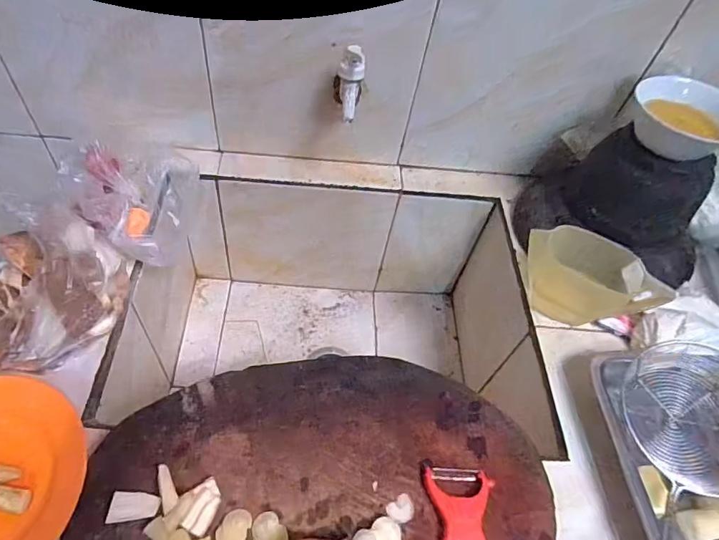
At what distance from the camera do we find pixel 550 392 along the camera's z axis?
0.571 meters

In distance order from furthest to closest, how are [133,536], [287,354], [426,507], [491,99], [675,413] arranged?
1. [287,354]
2. [491,99]
3. [675,413]
4. [426,507]
5. [133,536]

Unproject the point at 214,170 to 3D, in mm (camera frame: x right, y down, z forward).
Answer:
(-235, -160, 721)

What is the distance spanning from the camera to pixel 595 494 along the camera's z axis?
1.637ft

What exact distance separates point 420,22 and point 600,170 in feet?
1.014

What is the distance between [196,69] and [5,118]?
1.145 ft

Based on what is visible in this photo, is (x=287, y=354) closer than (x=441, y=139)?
No

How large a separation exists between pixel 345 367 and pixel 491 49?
0.453 metres

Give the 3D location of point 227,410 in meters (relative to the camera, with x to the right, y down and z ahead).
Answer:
(-0.141, 0.148, 0.474)

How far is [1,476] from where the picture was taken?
41.1 centimetres

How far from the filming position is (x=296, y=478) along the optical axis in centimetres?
44.4

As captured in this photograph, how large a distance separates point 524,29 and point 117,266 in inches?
23.06

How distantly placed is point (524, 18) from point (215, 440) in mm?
614

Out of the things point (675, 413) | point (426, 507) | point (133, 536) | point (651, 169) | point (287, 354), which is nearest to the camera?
point (133, 536)

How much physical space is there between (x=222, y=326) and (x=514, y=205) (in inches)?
22.00

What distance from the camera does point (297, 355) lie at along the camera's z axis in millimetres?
853

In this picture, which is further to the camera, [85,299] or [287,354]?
[287,354]

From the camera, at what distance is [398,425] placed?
0.493 metres

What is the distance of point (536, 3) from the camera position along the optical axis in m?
0.583

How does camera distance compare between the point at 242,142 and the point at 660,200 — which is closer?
the point at 660,200

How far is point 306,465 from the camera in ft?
1.487

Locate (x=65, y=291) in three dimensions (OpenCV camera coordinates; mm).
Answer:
(-302, 22, 446)

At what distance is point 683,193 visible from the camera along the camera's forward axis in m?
0.611
